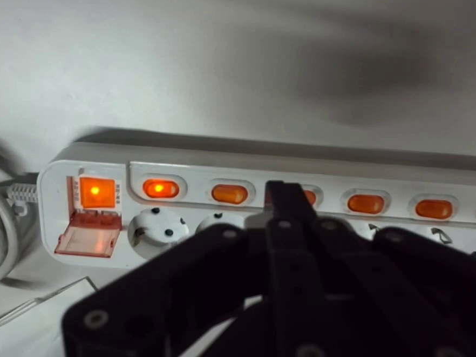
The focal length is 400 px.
Input: Let's figure out how wide the large square switch is. In millimetres, please. Use a full sentence.
Output: The large square switch is approximately 23mm in width.
Input: What distance is the large square switch from the camera at (millimetres)? Use a full sentence.
Output: The large square switch has a depth from the camera of 246mm.
